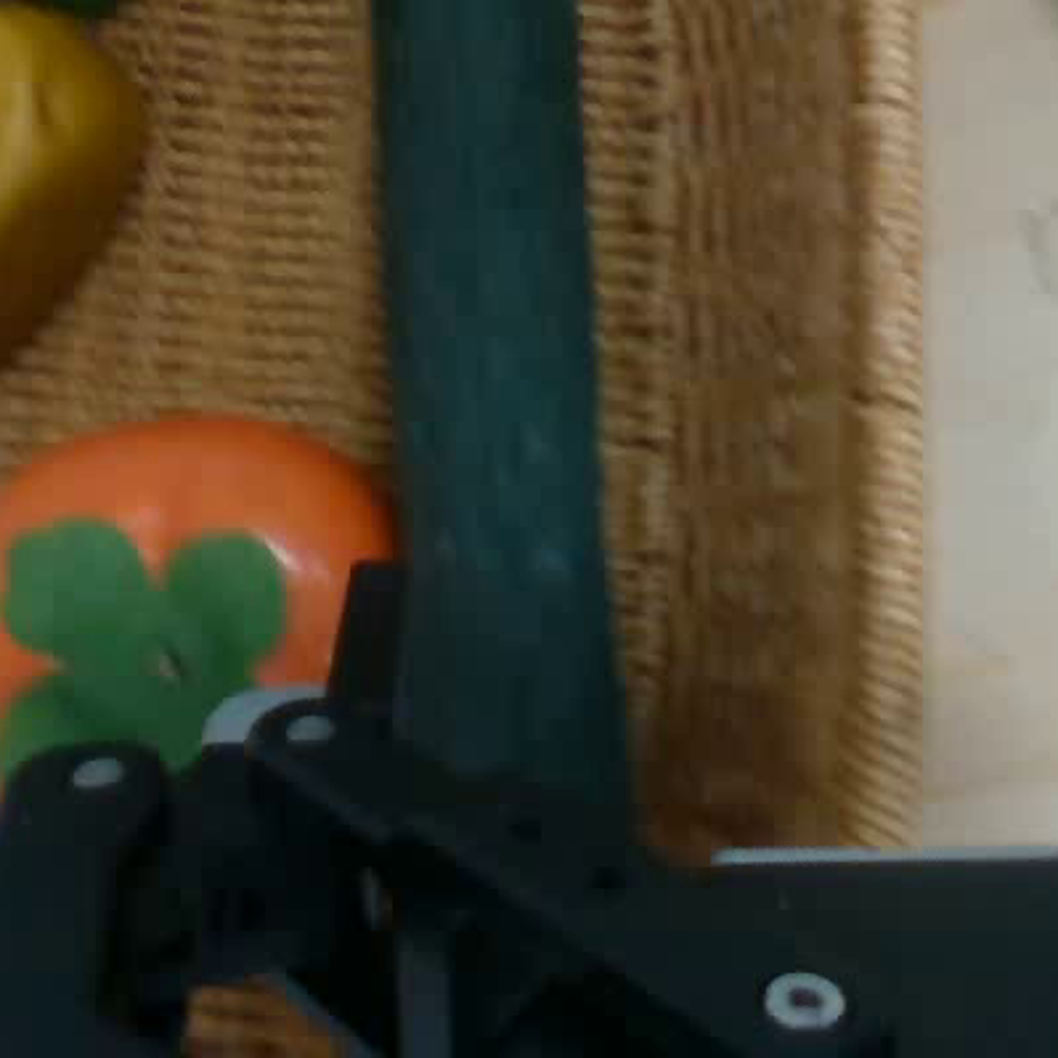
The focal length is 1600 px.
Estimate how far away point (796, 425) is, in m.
0.257
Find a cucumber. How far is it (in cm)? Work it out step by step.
Pixel: (473, 11)
Endpoints: (389, 310), (593, 296)
Size in the image = √((593 - 389)² + (310 - 296)²) = 204 px
Physical size ≈ 3.6 cm
Distance from the camera = focal length × physical size / size in the image = 1600 × 3.6 / 204 = 28.2 cm
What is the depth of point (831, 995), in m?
0.094
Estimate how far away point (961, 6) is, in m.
0.303
